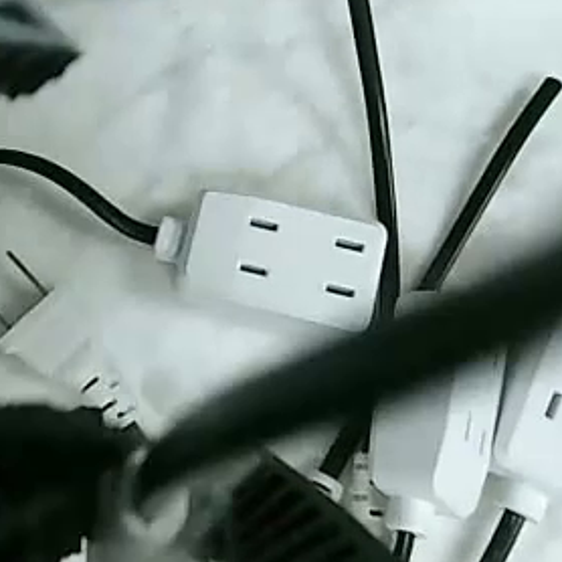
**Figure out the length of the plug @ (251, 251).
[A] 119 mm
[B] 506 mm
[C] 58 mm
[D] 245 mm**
[C] 58 mm

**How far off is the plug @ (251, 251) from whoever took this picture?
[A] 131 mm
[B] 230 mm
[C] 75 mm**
[B] 230 mm

